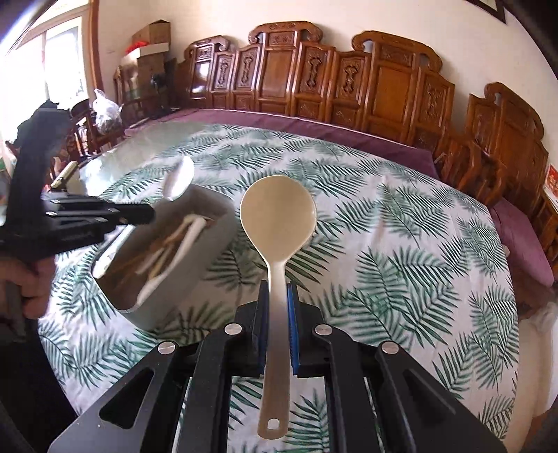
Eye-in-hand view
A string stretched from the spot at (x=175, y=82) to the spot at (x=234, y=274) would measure 2064 millimeters.
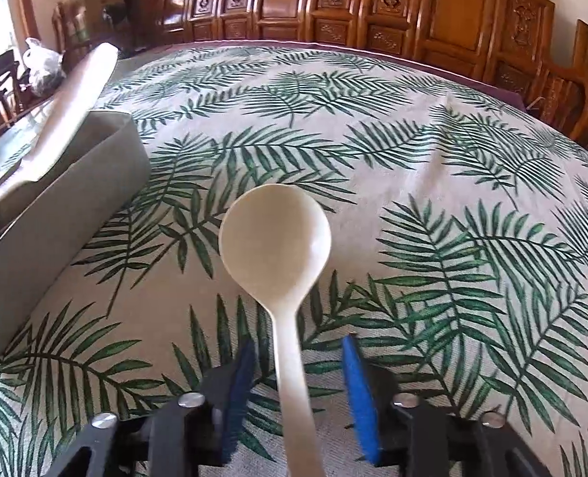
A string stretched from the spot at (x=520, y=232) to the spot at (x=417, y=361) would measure 137 millimeters.
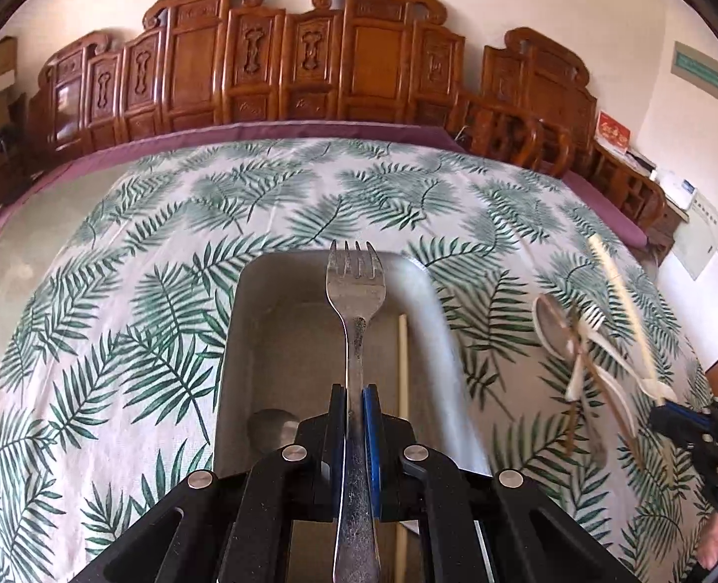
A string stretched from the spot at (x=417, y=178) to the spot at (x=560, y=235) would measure 240 millimeters.
